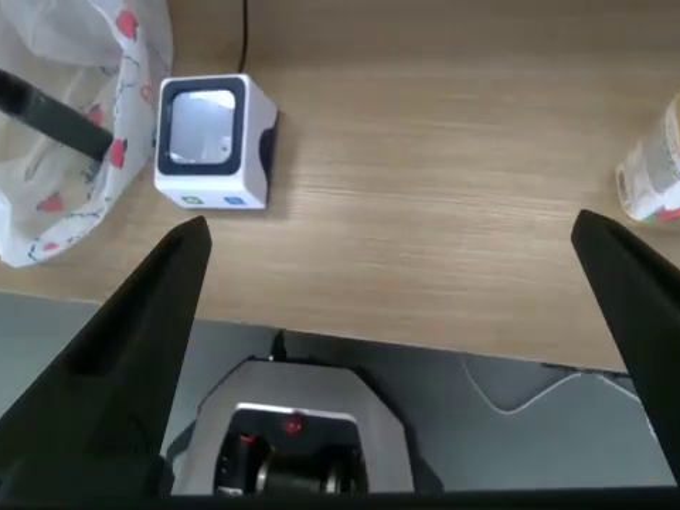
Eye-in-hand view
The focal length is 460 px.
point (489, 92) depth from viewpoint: 428 millimetres
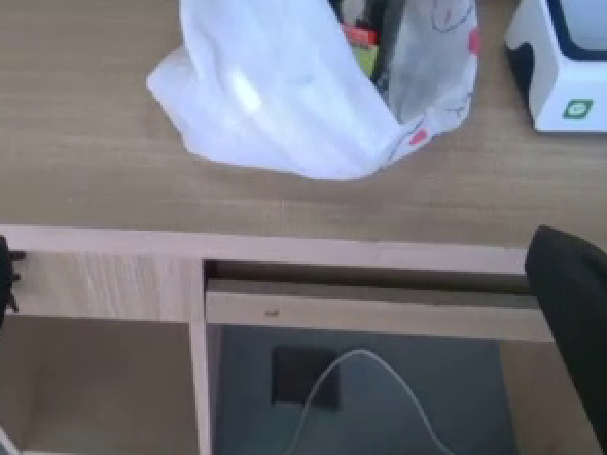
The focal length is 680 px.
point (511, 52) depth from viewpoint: 576 millimetres
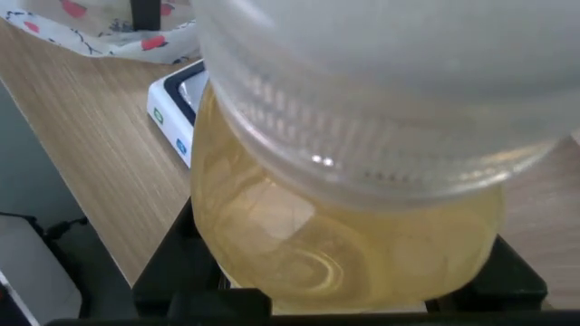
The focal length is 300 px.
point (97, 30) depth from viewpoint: 364 millimetres
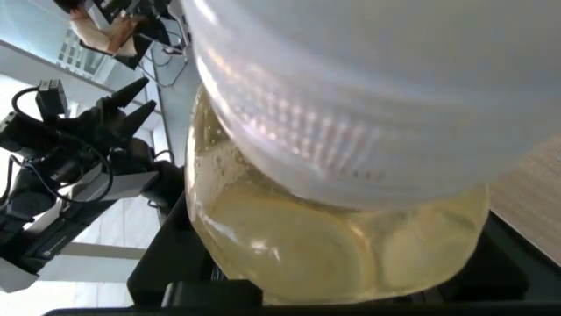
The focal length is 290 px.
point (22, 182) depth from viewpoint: 460 millimetres
